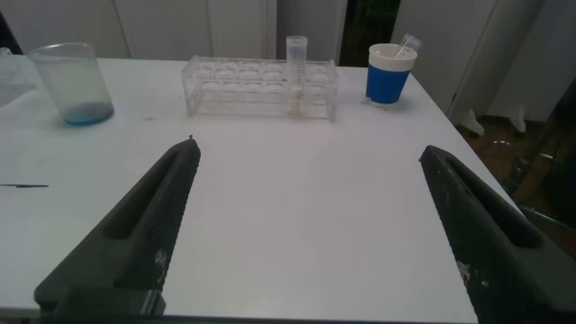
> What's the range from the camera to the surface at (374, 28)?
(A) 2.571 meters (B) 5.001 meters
(A) 2.571 meters
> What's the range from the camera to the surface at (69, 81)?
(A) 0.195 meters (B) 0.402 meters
(B) 0.402 meters
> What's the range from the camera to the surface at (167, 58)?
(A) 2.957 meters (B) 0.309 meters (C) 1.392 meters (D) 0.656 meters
(C) 1.392 meters
